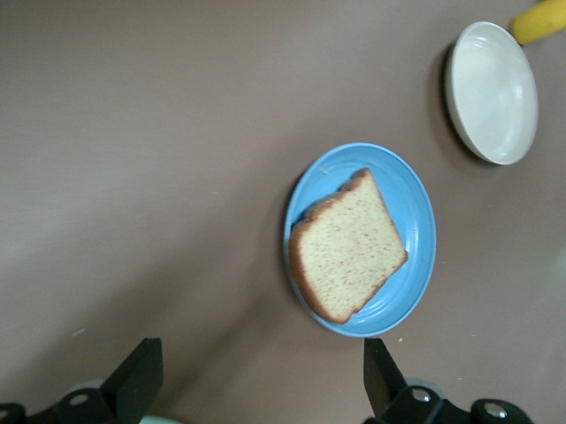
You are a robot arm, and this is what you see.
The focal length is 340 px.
Side of the blue plate at pixel x=401, y=189 the gripper is on (as seen in the image): left
The sideways direction that takes the gripper toward the slice is right.
